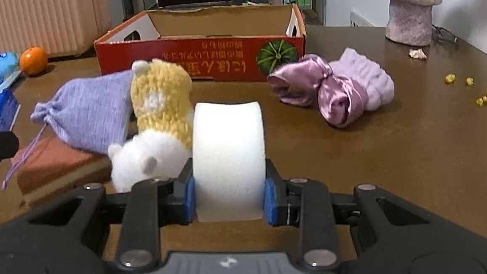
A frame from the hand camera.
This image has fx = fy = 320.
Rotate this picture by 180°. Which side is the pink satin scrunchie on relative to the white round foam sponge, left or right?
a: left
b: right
a

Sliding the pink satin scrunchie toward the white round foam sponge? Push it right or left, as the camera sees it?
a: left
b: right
a

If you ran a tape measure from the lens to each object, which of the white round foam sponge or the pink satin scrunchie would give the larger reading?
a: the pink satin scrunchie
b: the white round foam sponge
a

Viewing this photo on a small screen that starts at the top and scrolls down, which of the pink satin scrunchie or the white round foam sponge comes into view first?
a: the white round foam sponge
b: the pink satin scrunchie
b

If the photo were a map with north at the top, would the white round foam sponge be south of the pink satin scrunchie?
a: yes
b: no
a

